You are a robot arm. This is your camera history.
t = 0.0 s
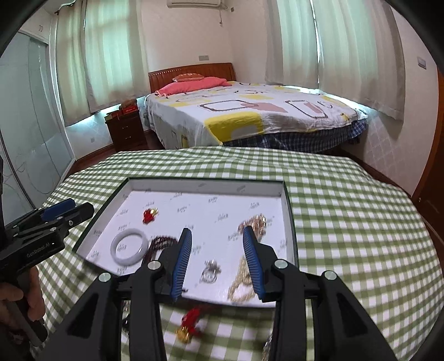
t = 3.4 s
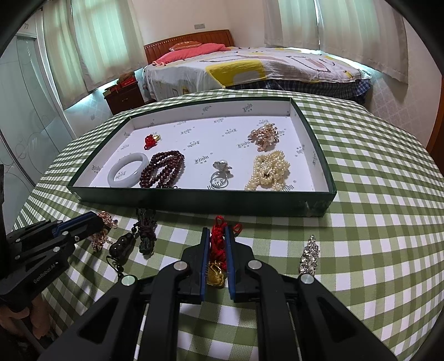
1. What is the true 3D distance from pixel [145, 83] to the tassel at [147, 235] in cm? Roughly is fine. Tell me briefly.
approx 230 cm
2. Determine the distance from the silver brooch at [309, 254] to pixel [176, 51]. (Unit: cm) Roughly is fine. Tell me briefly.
Somewhere around 235 cm.
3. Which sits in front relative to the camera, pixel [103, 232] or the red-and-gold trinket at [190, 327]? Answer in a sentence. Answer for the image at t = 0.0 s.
The red-and-gold trinket at [190, 327] is closest.
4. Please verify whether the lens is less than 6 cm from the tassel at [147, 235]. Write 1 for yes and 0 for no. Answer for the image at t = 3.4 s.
0
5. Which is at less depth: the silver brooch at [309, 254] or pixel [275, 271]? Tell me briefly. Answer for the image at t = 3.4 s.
Should be pixel [275, 271].
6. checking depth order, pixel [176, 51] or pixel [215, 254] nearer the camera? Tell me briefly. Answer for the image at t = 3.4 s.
Looks like pixel [215, 254].
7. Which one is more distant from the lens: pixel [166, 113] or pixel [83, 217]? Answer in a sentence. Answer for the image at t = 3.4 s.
Pixel [166, 113] lies farther out.
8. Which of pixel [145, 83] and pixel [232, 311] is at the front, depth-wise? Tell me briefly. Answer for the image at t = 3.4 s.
Should be pixel [232, 311].
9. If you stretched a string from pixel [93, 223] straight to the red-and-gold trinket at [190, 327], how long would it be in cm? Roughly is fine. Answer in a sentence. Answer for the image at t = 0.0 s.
I'd say 24 cm.
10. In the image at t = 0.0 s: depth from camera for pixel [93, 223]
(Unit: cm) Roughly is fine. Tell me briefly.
About 25 cm from the camera.
